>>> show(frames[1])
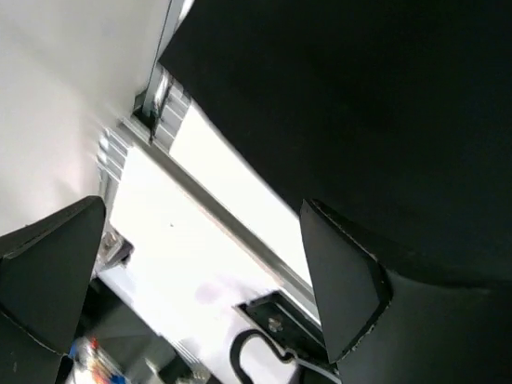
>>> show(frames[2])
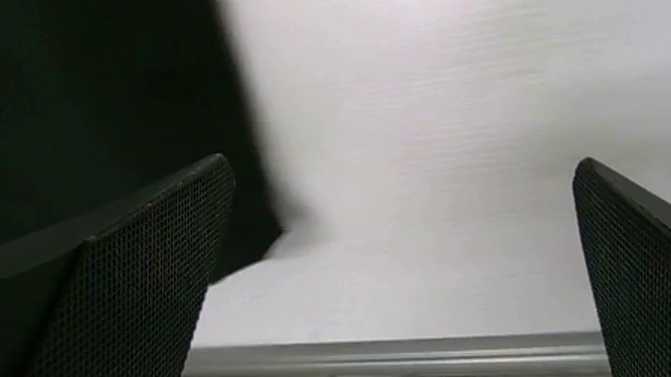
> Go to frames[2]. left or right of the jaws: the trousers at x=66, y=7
left
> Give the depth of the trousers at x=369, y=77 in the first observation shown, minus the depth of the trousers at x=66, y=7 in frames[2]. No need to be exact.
-16 cm
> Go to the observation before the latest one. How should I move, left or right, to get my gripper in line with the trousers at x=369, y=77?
right
